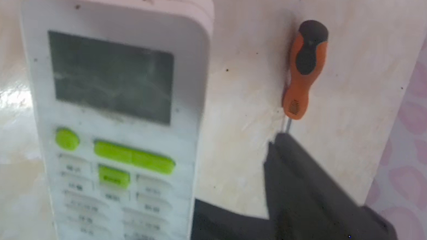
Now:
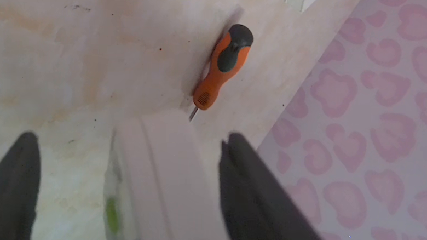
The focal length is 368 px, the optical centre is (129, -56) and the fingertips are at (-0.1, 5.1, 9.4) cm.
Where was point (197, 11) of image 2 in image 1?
[256, 21]
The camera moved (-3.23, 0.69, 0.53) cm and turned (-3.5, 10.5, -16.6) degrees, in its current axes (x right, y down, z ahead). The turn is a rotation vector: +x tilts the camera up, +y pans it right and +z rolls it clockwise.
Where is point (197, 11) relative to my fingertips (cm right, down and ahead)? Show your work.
Match in image 1: (256, 21)
Lens distortion: small
Corrected for the turn = (256, 21) rotated by (3.5, -10.5, 16.6) degrees = (162, 17)
Disparity in x = 162 - 197 = -35 px
Pixels from centre = 162 - 129 = 33 px
Depth = (focal length · move right - pixels from centre · move ahead) / disparity = (368 · (-3.23) - 33 · 0.53) / (-35) = (-1188.64 - 17.49) / (-35) = -1206.13 / (-35) = 34.5 cm
Right of the camera ≈ 6.4 cm
Down from the camera ≈ 5.9 cm
From the fingertips = (right, down, depth) - fingertips = (6.4, 5.9, 34.5) - (-0.1, 5.1, 9.4) = (6.5, 0.8, 25.1) cm
If I closed now, would that point be between the fingertips? no
